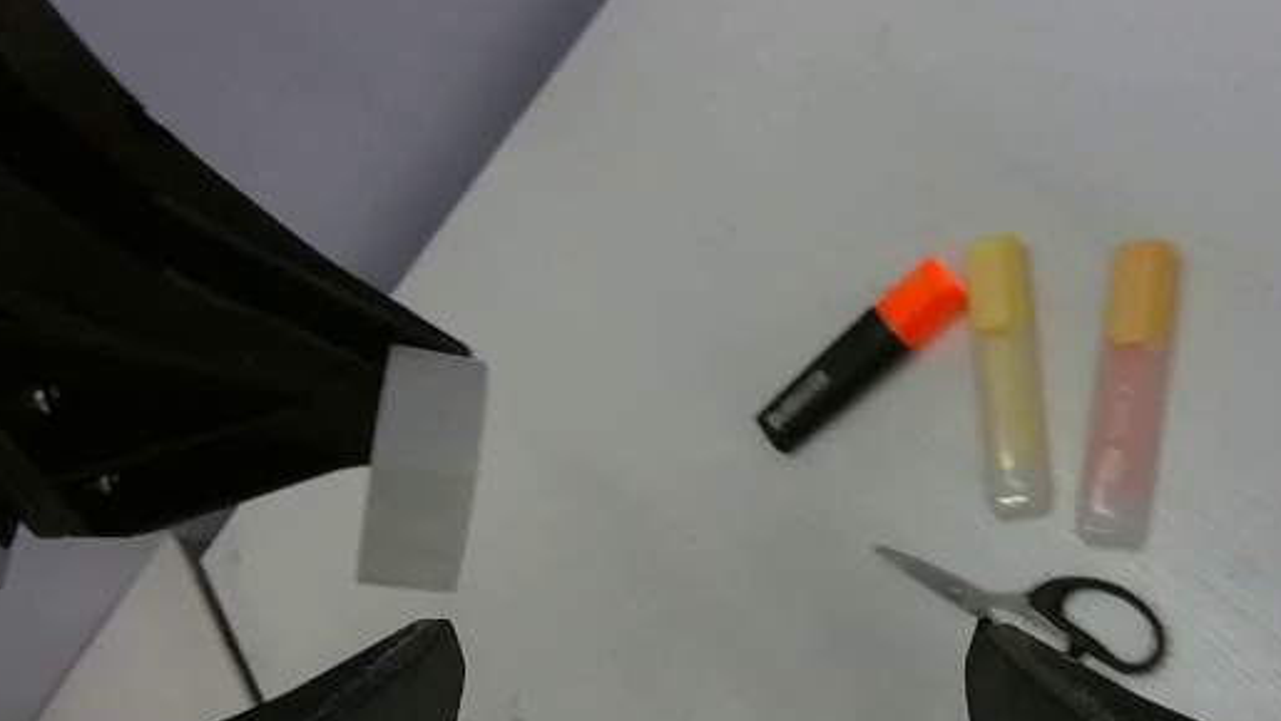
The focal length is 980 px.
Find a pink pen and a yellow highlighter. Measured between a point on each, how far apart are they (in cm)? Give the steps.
Pink pen: at (1140, 324), depth ≈ 36.3 cm
Yellow highlighter: at (1018, 486), depth ≈ 38.4 cm
Offset across the image ≈ 7.1 cm
Depth offset = 38.4 - 36.3 = 2.1 cm
Distance = √(offset across the image² + depth offset²) = √(7.1² + 2.1²) = 7.4 cm
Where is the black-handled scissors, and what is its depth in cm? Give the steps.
Location: (1045, 602)
Edge pixels: (884, 557), (1167, 642)
Size in pixels = √((1167 - 884)² + (642 - 557)²) = 295 px
Physical size ≈ 11.2 cm
Depth = focal length × physical size / size in pixels = 980 × 11.2 / 295 = 37.2 cm
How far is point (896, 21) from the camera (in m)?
0.47
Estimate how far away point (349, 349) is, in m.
0.20
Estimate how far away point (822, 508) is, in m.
0.43
